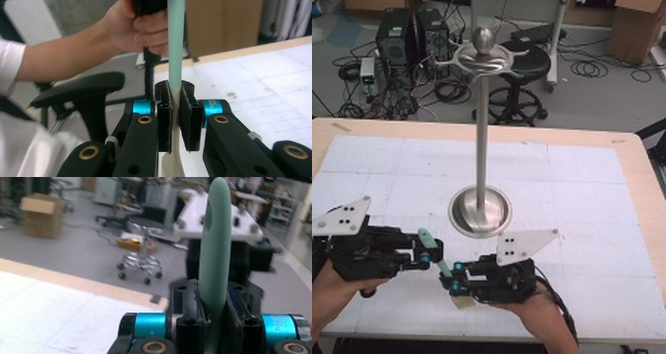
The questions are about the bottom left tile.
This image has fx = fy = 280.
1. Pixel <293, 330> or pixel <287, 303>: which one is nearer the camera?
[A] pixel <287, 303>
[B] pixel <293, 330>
[B]
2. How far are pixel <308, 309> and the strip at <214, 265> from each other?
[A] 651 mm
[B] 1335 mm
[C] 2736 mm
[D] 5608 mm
[C]
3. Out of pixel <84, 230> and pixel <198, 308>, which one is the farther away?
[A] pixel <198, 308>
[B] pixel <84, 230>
[B]
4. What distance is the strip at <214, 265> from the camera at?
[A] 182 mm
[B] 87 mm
[B]
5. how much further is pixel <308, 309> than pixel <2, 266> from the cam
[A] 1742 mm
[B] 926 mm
[A]
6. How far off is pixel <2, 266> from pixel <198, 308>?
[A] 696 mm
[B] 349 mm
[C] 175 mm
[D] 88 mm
[A]
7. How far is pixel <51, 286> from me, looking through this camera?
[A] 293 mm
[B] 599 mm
[B]
